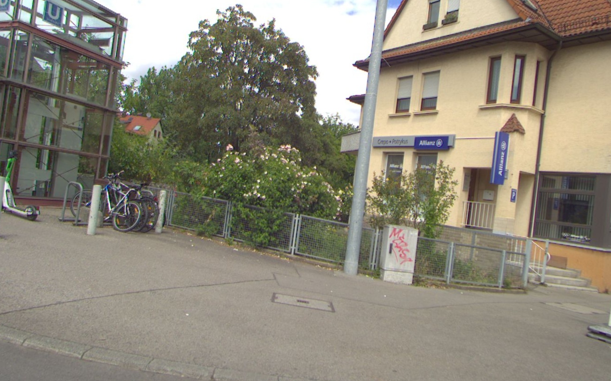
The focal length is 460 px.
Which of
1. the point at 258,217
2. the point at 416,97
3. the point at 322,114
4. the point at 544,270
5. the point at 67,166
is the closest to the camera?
the point at 258,217

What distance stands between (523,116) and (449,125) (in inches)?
98.6

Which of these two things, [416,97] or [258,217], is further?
[416,97]

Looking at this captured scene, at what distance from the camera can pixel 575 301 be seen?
38.5 feet

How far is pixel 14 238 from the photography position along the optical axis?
678cm

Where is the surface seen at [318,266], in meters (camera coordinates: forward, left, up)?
(9.61, -0.26, -1.51)

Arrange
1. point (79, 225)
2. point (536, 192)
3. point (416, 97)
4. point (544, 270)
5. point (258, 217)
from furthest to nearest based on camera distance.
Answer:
point (416, 97)
point (536, 192)
point (544, 270)
point (258, 217)
point (79, 225)

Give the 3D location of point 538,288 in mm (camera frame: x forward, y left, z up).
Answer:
(13063, -6420, -2619)

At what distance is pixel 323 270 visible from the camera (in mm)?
9259

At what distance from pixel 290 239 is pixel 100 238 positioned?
4.05m

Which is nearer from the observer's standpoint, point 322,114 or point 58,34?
point 58,34

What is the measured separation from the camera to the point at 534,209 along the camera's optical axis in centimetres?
1558

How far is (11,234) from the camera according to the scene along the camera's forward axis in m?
6.96

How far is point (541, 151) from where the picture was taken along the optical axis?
1559 centimetres

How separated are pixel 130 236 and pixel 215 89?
29466 mm

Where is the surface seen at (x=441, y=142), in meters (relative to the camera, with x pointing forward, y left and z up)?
(16.90, -4.88, 1.68)

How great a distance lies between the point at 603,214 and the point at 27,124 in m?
15.7

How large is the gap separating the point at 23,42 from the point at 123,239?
6.45 m

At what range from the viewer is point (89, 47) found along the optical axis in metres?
11.2

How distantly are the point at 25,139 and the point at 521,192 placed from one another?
14.8 meters

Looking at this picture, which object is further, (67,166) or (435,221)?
(67,166)

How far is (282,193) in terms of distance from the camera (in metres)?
10.2

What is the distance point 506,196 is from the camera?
586 inches
